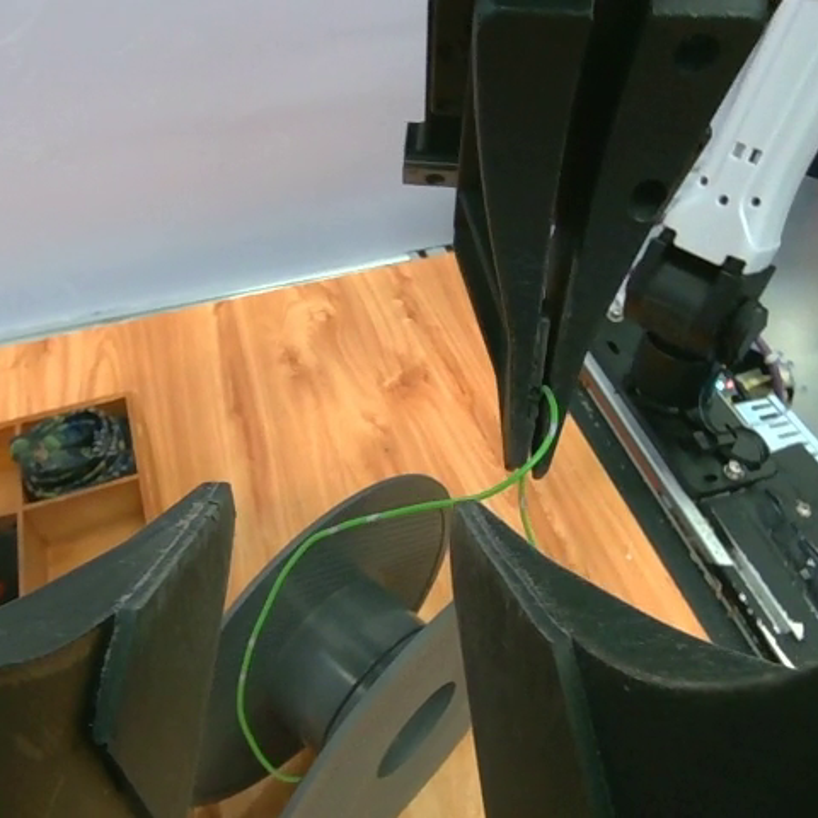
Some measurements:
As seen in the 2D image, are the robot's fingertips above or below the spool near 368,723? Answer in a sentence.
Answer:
The robot's fingertips appear above the spool near 368,723 in the 2D image.
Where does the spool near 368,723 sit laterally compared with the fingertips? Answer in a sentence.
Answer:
The TCP must translate sideways to align with the spool near 368,723, by 1.0 cm to the right.
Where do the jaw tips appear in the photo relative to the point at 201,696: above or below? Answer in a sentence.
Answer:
In the photo, the jaw tips are above the point at 201,696.
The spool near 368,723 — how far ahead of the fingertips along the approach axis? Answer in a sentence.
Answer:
The forward offset of the spool near 368,723 from the gripper's fingertips along the tool axis is 0.6 cm.
